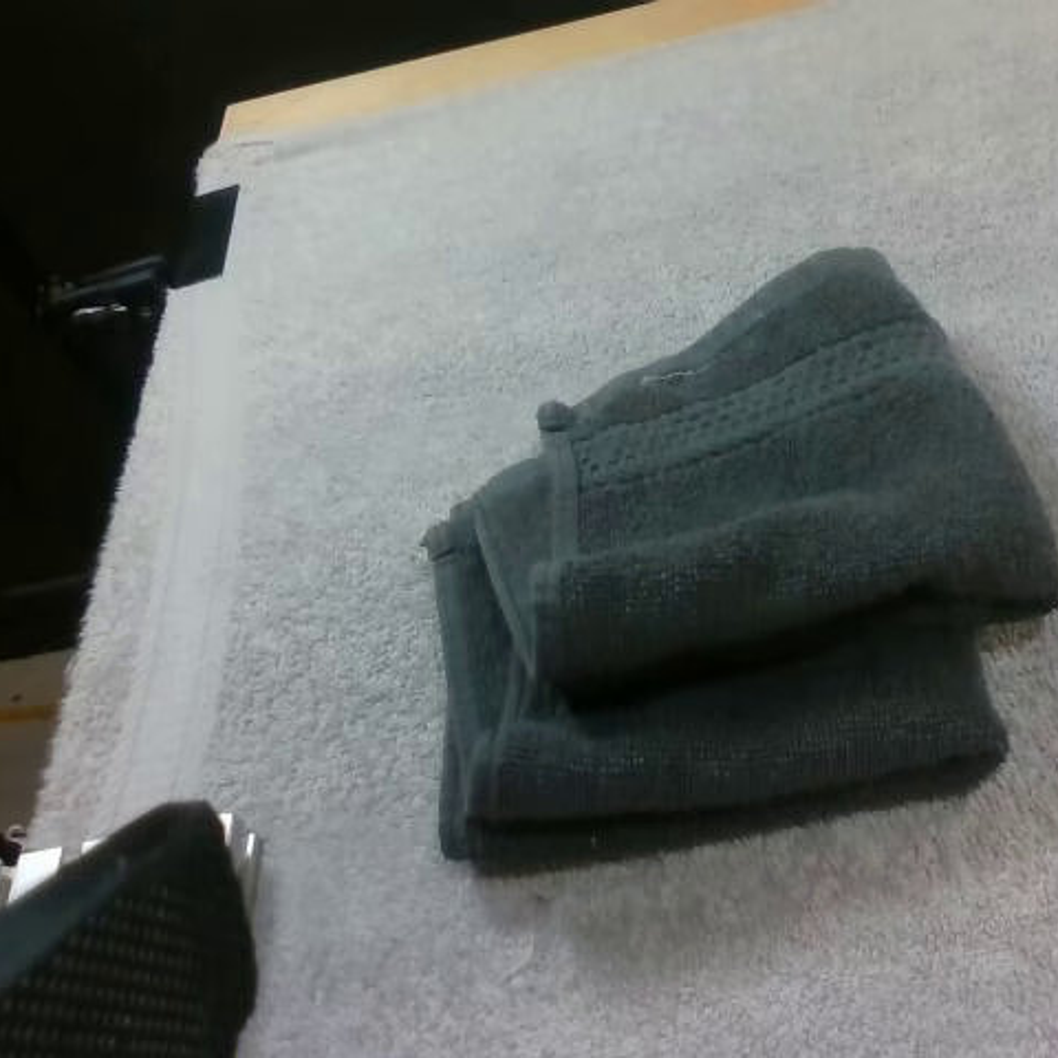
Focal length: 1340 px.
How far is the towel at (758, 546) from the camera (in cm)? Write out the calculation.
Real span ≈ 16.8 cm
Edges: (440, 611), (1034, 491)
Apparent span = √((1034 − 440)² + (611 − 491)²) = 606 px
Depth = focal length × real span ÷ apparent span = 1340 × 16.8 ÷ 606 = 37.1 cm
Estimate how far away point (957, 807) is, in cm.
32.6
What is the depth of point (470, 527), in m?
0.400
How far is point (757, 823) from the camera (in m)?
0.332
